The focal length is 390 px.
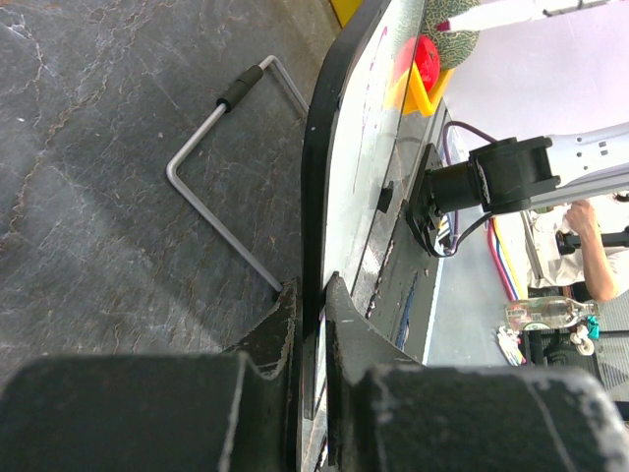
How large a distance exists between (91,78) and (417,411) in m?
0.20

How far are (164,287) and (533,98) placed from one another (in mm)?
756

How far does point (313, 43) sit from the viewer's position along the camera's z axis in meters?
0.36

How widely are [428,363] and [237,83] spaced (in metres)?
0.36

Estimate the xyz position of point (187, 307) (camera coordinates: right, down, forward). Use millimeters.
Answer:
(-69, 36, 198)

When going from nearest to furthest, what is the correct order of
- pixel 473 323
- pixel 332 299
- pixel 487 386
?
pixel 487 386 < pixel 332 299 < pixel 473 323

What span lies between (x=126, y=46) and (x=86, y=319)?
0.14 metres

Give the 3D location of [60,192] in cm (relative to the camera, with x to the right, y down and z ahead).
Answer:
(-10.8, -1.9, 15.8)

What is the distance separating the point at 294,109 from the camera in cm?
31.6

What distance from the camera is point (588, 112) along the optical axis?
0.69 m

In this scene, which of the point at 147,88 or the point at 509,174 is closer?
the point at 147,88

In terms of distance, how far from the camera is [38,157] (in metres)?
0.15

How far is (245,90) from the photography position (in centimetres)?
26.2

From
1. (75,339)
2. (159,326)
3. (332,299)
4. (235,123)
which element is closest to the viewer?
(332,299)

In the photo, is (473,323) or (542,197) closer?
(473,323)

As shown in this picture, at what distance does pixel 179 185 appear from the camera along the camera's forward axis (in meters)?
0.21

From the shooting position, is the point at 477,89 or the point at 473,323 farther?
the point at 477,89

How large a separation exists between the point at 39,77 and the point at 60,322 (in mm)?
102

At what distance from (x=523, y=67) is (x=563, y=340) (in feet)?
12.93

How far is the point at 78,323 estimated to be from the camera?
15.5 centimetres

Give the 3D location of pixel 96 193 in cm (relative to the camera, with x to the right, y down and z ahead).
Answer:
(-10.0, -1.9, 17.0)

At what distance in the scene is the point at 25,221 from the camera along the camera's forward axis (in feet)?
0.48

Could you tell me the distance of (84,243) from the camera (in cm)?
16.2
